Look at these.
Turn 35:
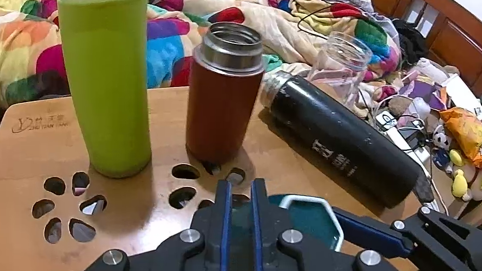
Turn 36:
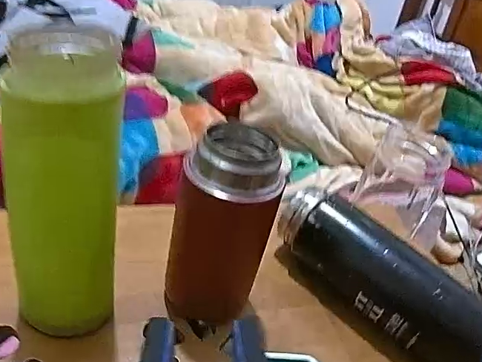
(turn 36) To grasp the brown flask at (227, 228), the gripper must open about 5.9 cm.
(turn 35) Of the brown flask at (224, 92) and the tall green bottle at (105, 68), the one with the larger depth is the brown flask.
